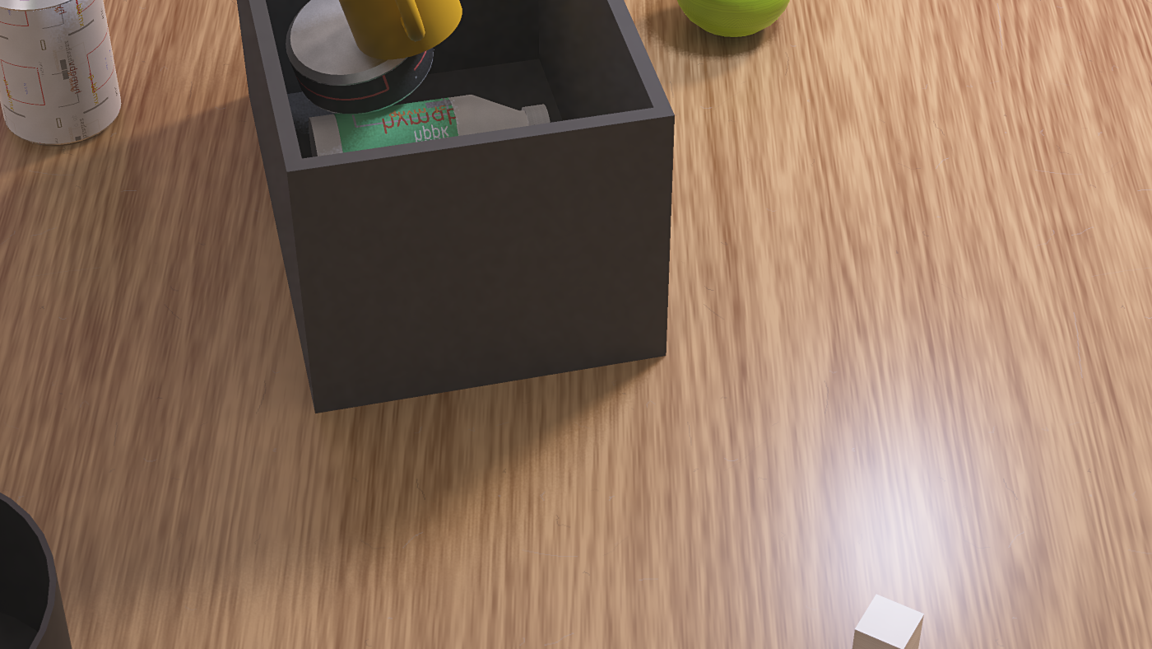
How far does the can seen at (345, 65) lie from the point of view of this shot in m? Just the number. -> 1.3
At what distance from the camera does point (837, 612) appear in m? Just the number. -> 1.1
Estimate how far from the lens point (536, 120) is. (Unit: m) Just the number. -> 1.3
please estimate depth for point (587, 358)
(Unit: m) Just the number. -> 1.2
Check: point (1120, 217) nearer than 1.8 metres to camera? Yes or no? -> Yes.
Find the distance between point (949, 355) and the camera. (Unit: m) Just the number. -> 1.2
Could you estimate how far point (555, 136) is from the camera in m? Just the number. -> 1.1
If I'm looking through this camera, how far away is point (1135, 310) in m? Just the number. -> 1.3
